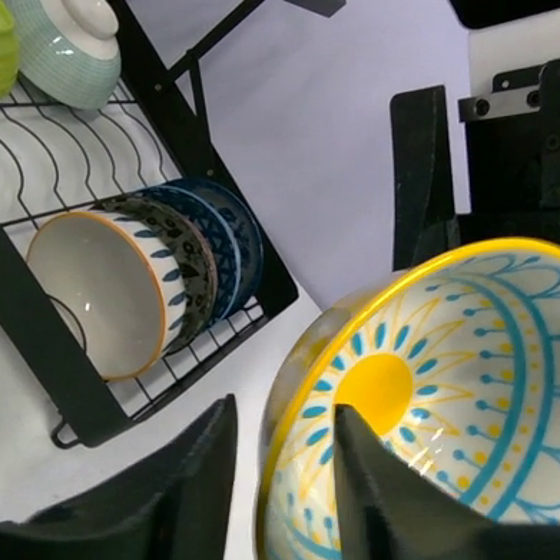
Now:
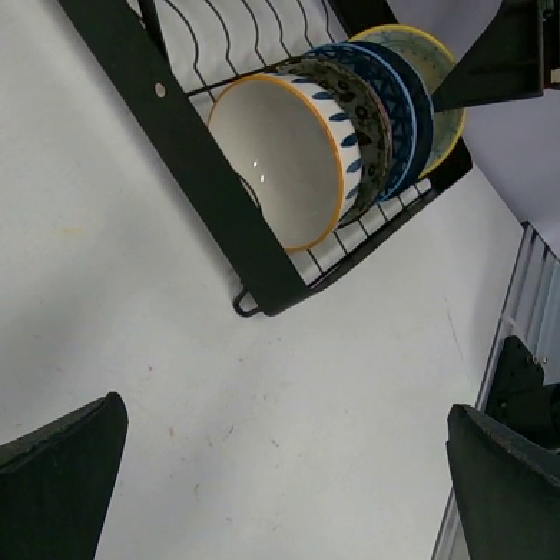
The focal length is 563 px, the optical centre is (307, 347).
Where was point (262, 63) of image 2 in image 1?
[93, 196]
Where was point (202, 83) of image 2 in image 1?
[26, 213]
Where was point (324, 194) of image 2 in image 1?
[149, 324]
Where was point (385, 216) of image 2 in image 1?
[217, 342]
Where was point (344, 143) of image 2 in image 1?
[166, 278]
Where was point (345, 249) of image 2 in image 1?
[175, 376]
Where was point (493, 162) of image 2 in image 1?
[321, 290]
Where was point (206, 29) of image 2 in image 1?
[34, 161]
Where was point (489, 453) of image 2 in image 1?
on the gripper
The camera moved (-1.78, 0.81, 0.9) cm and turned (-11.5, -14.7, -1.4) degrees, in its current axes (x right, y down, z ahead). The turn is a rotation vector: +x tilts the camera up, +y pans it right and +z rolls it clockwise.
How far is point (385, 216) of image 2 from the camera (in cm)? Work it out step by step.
In image 1: (217, 342)
Lens distortion: small
With the camera's turn undone = (217, 342) rotated by (11.5, 14.7, 1.4) degrees = (364, 227)
Shift in x = 364 − 385 = -21 px
Pixels from centre = 364 − 307 = 57 px
Depth = (focal length × move right − pixels from centre × move ahead) / shift = (563 × (-1.78) − 57 × 0.9) / (-21) = (-1002.14 − 51.3) / (-21) = -1053.44 / (-21) = 50.2 cm
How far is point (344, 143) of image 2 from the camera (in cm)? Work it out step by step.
In image 1: (166, 278)
Lens distortion: small
With the camera's turn undone = (166, 278) rotated by (11.5, 14.7, 1.4) degrees = (314, 160)
Shift in x = 314 − 344 = -30 px
Pixels from centre = 314 − 307 = 7 px
Depth = (focal length × move right − pixels from centre × move ahead) / shift = (563 × (-1.78) − 7 × 0.9) / (-30) = (-1002.14 − 6.3) / (-30) = -1008.44 / (-30) = 33.6 cm
